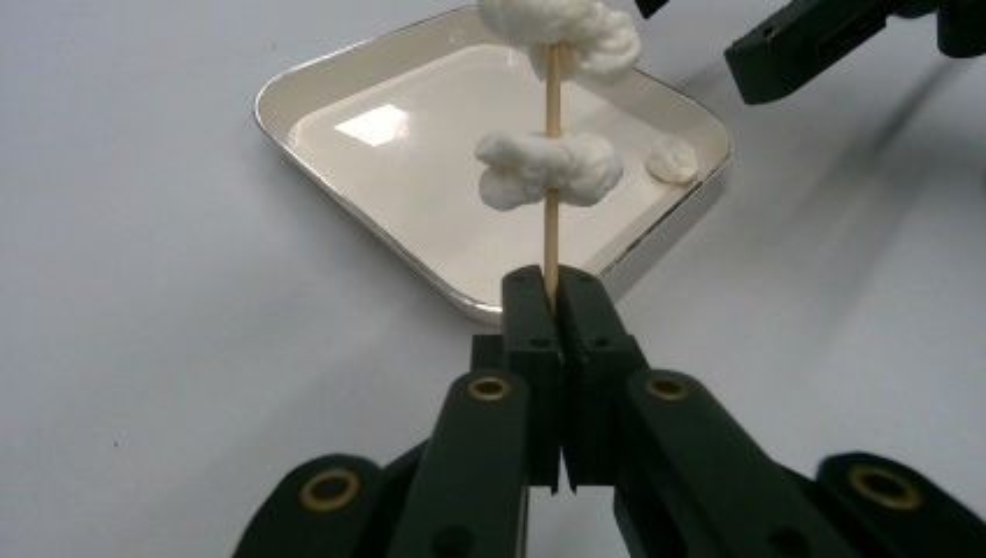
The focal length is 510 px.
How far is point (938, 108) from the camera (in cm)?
27.8
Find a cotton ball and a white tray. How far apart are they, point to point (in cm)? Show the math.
Cotton ball: at (673, 156), depth ≈ 20.6 cm
White tray: at (377, 115), depth ≈ 21.9 cm
Offset across the image ≈ 12.6 cm
Depth offset = 21.9 - 20.6 = 1.3 cm
Total distance = √(offset across the image² + depth offset²) = √(12.6² + 1.3²) = 12.7 cm
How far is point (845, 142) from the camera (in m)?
0.25
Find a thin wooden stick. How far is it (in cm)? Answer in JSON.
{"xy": [549, 284], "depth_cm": 9.8}
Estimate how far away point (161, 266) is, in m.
0.16
